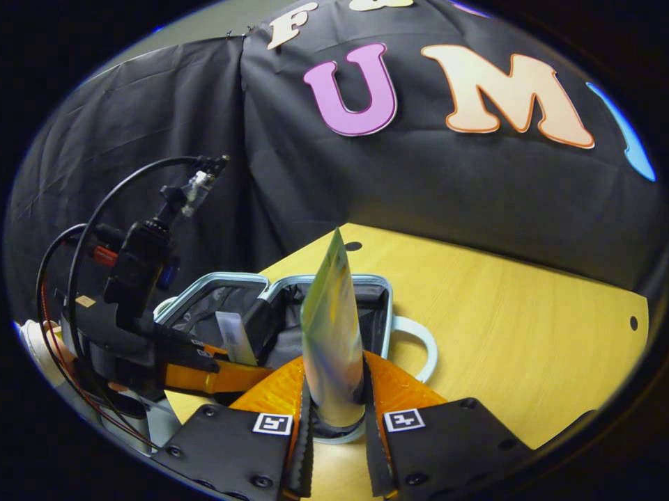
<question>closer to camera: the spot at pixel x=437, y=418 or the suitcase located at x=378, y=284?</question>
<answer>the spot at pixel x=437, y=418</answer>
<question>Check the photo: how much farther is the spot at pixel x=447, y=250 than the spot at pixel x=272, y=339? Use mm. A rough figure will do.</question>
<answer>around 191 mm</answer>
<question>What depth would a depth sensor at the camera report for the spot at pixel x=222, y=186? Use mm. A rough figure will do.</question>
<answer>around 839 mm</answer>
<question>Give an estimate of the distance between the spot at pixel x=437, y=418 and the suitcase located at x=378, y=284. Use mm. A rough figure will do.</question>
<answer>around 337 mm</answer>
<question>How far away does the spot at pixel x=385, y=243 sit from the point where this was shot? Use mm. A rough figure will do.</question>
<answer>around 654 mm</answer>
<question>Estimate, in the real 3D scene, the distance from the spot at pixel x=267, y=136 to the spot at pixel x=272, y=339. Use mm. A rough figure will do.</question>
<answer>around 865 mm</answer>
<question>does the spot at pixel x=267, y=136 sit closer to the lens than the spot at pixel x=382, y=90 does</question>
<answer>no</answer>
